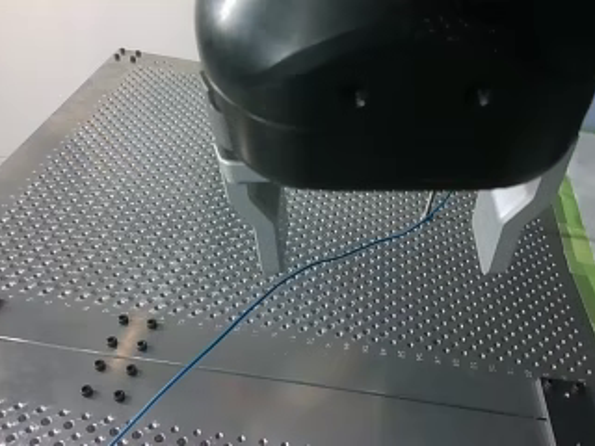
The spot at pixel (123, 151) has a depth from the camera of 0.86 meters.
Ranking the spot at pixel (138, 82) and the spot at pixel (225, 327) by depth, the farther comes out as the spot at pixel (138, 82).
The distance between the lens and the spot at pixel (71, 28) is 1.62 meters.
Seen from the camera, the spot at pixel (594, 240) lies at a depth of 0.80 meters.
